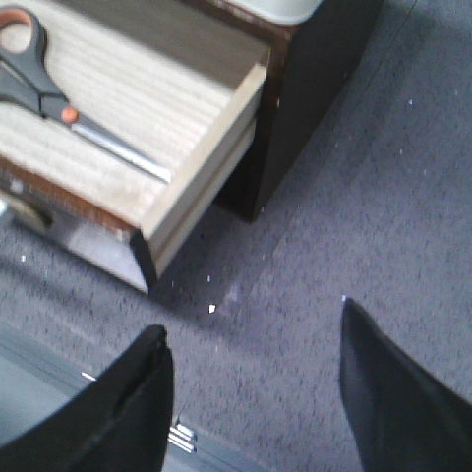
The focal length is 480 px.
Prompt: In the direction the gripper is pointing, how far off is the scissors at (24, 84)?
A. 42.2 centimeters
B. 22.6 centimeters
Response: B.

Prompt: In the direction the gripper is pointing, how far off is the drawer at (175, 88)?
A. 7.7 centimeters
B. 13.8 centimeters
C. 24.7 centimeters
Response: C.

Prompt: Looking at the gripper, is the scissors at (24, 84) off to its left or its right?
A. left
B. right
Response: A.

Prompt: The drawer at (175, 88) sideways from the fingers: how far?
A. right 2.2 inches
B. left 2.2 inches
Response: B.

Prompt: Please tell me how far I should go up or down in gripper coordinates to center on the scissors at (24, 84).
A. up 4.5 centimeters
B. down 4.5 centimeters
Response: A.

